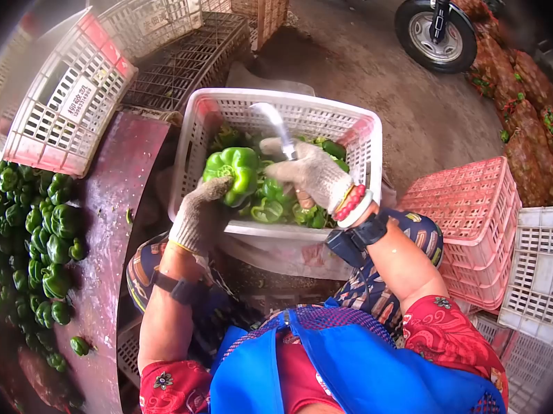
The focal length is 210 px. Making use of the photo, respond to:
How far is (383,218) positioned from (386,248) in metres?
0.045

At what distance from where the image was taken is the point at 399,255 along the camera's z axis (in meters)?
0.265

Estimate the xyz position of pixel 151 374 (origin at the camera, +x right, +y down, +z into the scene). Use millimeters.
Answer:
(-171, 225, 182)

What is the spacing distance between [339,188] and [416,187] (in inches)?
26.45

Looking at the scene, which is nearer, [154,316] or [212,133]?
[154,316]

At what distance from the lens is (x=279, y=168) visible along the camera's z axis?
11.73 inches

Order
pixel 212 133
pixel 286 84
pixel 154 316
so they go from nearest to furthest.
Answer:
pixel 154 316 < pixel 212 133 < pixel 286 84

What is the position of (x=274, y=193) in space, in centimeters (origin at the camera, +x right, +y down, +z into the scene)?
(-0.6, -3.9, 63.5)

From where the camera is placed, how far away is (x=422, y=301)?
217 millimetres

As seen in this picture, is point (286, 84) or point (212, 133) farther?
point (286, 84)

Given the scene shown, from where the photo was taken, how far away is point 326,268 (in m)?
0.769

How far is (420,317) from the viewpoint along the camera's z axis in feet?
0.660

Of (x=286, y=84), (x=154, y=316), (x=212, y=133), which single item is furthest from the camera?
(x=286, y=84)

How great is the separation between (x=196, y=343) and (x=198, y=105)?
55.9 cm

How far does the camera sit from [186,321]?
0.894ft

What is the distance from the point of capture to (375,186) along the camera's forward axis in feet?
1.650

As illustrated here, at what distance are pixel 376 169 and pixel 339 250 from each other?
307 millimetres

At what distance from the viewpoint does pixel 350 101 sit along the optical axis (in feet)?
2.649

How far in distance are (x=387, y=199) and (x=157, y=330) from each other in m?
0.862

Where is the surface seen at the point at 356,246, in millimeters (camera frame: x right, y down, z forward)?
(119, 58, 298)

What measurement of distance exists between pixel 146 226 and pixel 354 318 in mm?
731

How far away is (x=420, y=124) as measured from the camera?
2.654ft
